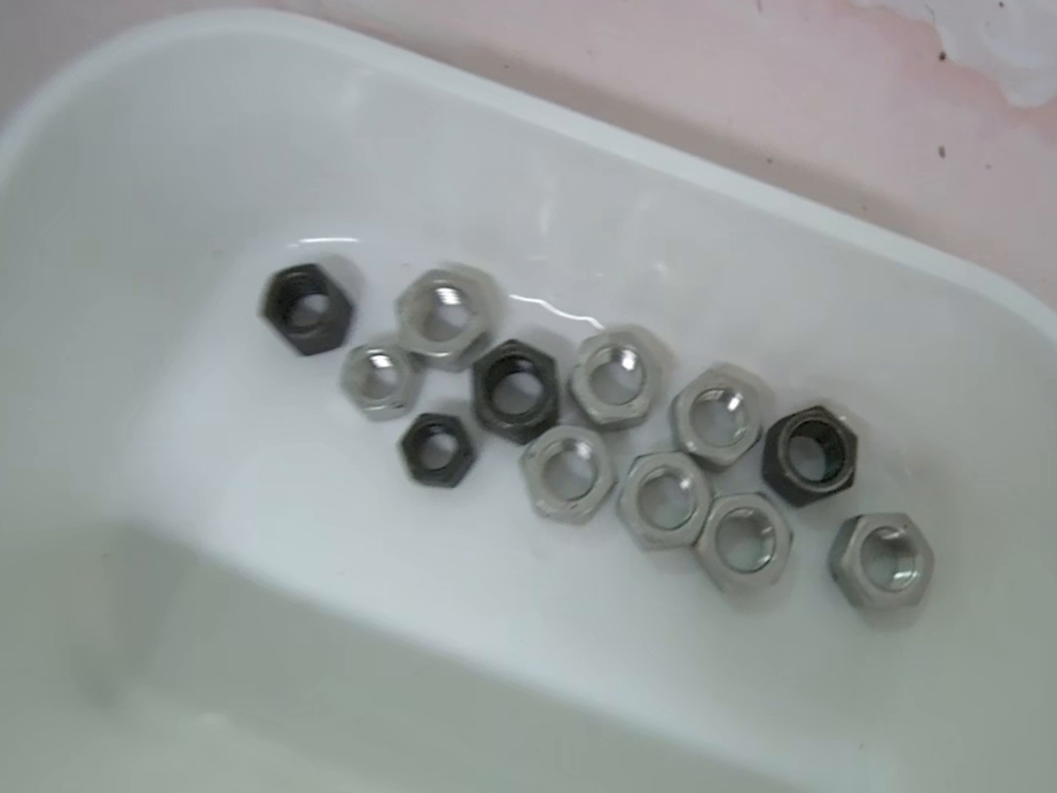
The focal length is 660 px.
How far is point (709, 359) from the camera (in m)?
0.201
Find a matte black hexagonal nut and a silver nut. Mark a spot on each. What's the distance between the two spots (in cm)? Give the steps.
Matte black hexagonal nut: pixel (304, 298), depth ≈ 19.2 cm
Silver nut: pixel (663, 506), depth ≈ 18.8 cm
Offset across the image ≈ 11.9 cm
Depth offset = 19.2 - 18.8 = 0.4 cm
Straight-line distance = √(offset across the image² + depth offset²) = √(11.9² + 0.4²) = 11.9 cm
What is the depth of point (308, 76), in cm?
15.0
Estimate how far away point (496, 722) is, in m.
0.177
